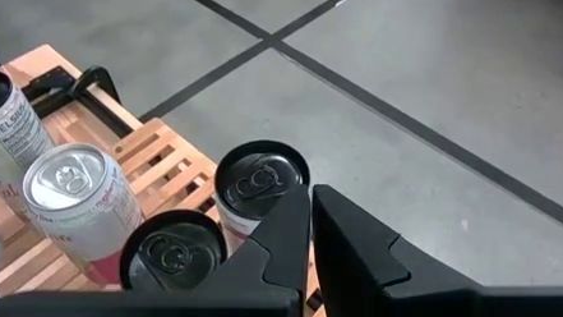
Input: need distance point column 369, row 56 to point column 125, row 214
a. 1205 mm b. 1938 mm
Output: b. 1938 mm
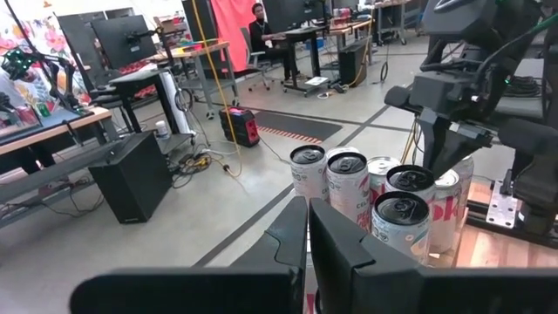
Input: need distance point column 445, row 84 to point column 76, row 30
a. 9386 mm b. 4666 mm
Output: b. 4666 mm
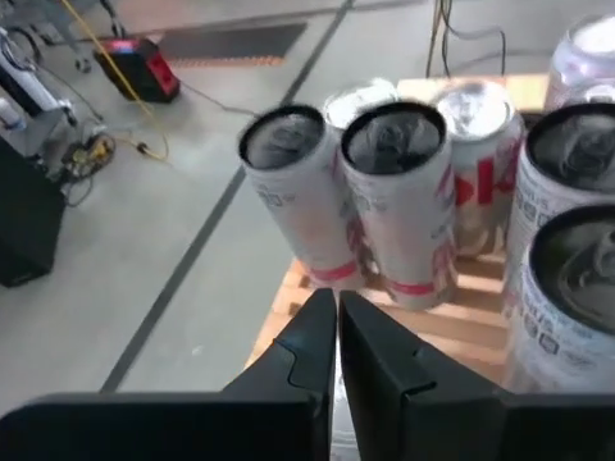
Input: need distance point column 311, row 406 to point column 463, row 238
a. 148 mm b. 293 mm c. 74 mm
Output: b. 293 mm
